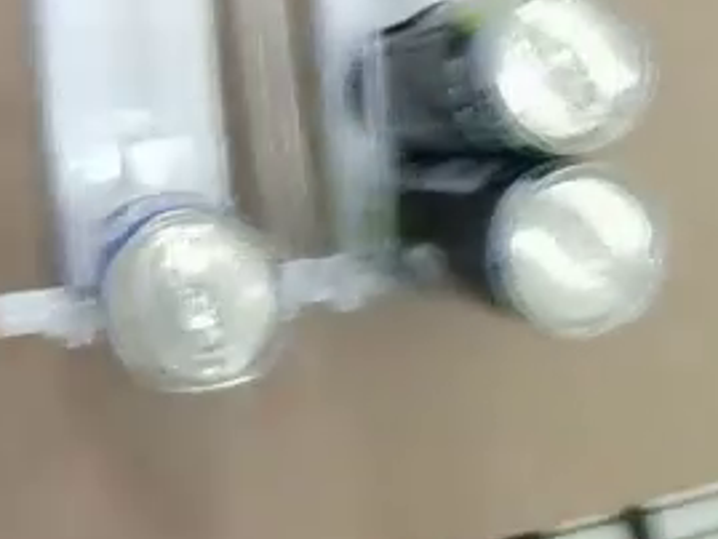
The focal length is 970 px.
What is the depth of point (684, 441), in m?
0.489
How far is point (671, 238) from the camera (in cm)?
47.1
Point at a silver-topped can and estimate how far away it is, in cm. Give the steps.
Location: (193, 318)
Edge pixels: (100, 293), (278, 293)
Span in the image = 278 - 100 = 178 px
True span ≈ 5.0 cm
Depth = focal length · true span / span in the image = 970 · 5.0 / 178 = 27.2 cm
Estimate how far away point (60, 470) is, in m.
0.402
